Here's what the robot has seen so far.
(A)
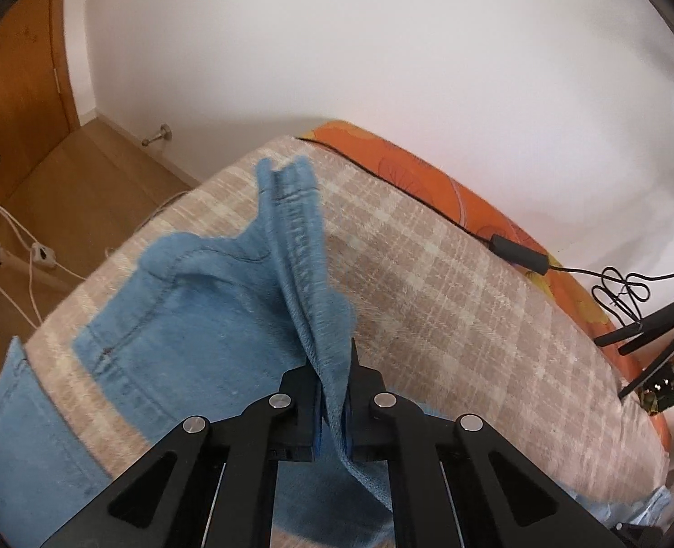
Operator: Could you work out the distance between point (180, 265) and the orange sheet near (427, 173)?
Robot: Just about 27.5 cm.
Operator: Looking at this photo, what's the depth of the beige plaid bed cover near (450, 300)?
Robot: Around 19.6 cm.
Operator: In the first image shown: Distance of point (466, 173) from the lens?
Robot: 29.9 cm.
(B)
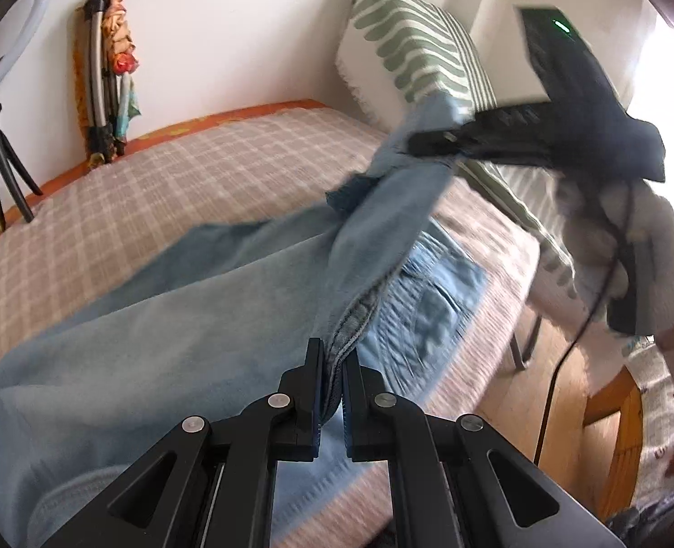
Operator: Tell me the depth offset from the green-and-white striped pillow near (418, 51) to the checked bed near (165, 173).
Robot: Around -12.1 cm, I think.
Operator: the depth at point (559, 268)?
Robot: Estimated at 43.8 cm.
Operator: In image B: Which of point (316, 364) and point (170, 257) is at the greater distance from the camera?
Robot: It's point (170, 257).
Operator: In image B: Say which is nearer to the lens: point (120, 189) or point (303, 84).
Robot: That would be point (120, 189).
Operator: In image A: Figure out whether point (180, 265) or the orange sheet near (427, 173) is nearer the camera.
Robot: Point (180, 265).
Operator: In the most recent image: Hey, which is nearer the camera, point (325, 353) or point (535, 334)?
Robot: Point (325, 353) is nearer the lens.
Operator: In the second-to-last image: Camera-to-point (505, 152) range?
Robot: I'd estimate 25.3 cm.
